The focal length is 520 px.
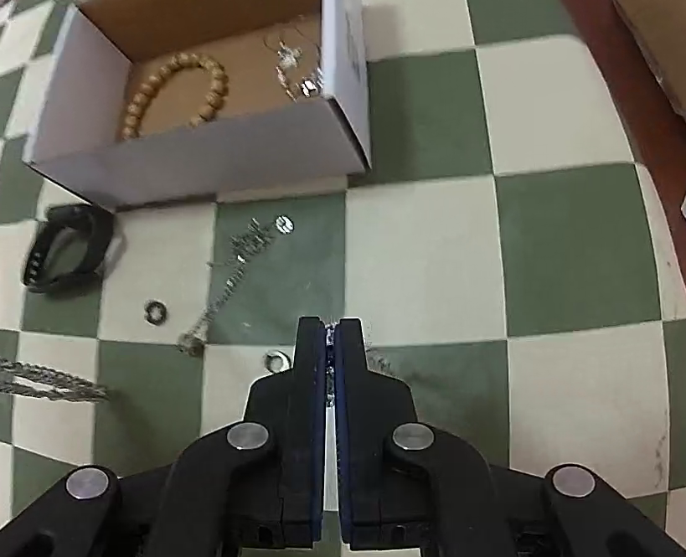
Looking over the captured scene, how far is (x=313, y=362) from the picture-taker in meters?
0.107

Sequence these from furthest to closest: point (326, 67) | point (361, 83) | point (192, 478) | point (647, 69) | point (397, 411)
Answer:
point (647, 69) > point (361, 83) > point (326, 67) > point (397, 411) > point (192, 478)

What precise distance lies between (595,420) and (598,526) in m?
0.170

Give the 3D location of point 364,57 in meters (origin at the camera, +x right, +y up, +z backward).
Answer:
(0.013, 0.127, -0.279)

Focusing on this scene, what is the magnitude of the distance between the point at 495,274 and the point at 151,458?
205 millimetres

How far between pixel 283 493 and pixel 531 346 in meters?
0.176

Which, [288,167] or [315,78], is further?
[315,78]

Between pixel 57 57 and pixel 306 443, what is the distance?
11.41 inches

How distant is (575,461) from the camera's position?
0.207 metres

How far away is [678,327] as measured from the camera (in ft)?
0.676

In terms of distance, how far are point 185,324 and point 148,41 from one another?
19.7 cm

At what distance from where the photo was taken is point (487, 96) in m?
0.257

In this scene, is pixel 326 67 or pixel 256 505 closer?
pixel 256 505

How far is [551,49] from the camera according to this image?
0.829 feet

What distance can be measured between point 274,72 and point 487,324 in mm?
194

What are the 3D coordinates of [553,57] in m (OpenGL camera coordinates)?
(0.119, 0.119, -0.252)

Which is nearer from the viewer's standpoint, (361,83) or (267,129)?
(267,129)

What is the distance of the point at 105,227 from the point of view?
0.938 feet

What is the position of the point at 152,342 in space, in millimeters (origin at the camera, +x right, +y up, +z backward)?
(-107, -38, -277)

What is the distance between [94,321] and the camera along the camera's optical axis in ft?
0.956

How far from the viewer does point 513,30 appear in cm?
26.2

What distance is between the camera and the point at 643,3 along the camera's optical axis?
564mm

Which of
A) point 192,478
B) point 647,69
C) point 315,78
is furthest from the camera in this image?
point 647,69
